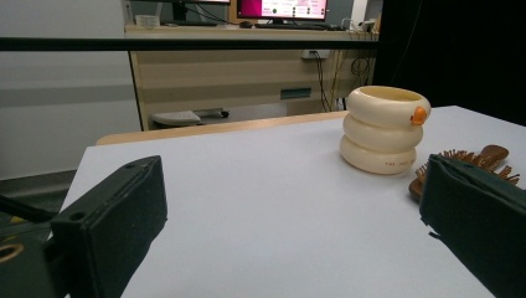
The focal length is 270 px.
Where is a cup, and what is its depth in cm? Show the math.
Pixel: (383, 129)
Opposite edges: (342, 124), (422, 136)
Size in pixels = √((422 − 342)² + (136 − 124)²) = 81 px
True size ≈ 10.4 cm
Distance from the camera = focal length × true size / size in pixels = 270 × 10.4 / 81 = 34.7 cm
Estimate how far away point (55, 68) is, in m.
1.160
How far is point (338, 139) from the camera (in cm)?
46.0
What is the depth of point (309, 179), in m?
0.344
